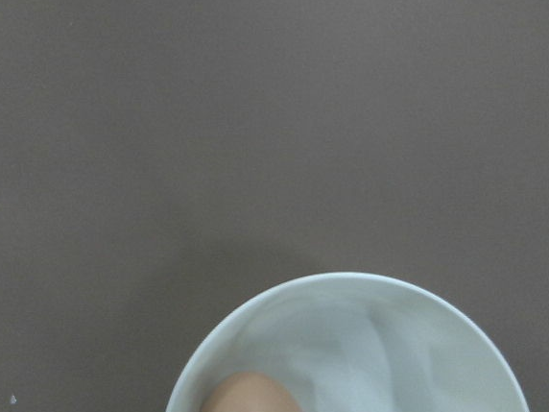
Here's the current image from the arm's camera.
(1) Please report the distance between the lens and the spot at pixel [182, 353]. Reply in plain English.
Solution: I'd estimate 186 millimeters.
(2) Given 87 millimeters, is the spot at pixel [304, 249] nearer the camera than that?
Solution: no
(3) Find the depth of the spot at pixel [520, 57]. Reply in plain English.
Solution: The depth is 210 millimeters.
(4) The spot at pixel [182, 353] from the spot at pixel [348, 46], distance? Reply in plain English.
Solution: I'd say 154 millimeters.
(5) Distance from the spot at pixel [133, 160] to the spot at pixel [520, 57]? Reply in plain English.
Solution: Roughly 183 millimeters.
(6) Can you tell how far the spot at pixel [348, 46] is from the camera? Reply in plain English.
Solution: About 206 millimeters.
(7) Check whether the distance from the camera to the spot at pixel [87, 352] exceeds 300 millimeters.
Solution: no
